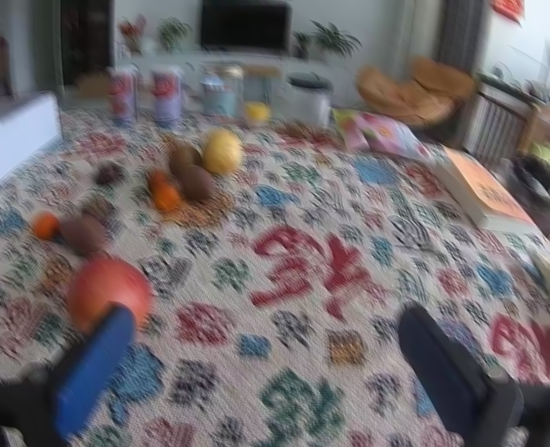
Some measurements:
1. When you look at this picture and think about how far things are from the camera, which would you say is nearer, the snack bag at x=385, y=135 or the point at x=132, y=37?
The snack bag at x=385, y=135
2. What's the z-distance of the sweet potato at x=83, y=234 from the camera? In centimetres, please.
Approximately 26.1 cm
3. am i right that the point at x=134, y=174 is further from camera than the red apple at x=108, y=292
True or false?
True
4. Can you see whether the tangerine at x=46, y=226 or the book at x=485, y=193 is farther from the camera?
The book
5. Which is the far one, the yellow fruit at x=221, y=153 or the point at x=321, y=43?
The point at x=321, y=43
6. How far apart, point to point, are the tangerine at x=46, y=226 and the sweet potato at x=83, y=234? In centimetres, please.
Approximately 7.5 cm
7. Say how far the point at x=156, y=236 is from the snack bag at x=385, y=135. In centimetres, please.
Approximately 45.2 cm
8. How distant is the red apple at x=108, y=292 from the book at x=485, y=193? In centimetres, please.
Approximately 53.3 cm
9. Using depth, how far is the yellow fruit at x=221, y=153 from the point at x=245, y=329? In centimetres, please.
Approximately 24.6 cm
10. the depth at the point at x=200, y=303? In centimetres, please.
Approximately 25.6 cm
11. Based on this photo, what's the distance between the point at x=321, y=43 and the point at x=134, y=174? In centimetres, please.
Approximately 266.4 cm
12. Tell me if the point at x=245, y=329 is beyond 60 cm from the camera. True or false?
False
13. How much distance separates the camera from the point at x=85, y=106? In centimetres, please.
Approximately 235.0 cm
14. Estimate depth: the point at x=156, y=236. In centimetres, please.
Approximately 31.9 cm
